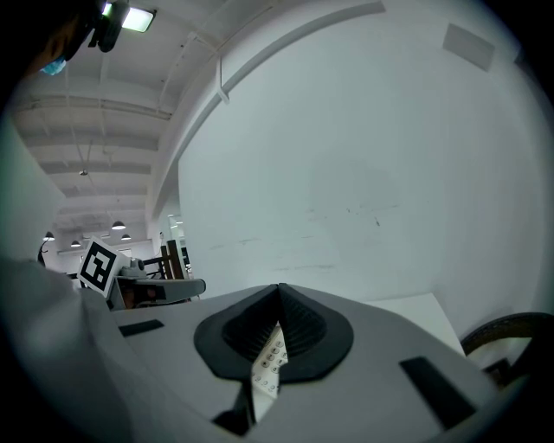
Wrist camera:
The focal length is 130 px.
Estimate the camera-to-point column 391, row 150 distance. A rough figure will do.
Looks like 11 inches.
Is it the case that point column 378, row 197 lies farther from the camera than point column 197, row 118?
No
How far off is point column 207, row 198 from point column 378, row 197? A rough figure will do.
Looks like 39 inches.
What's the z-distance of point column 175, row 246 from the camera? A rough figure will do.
Roughly 102 inches from the viewpoint.
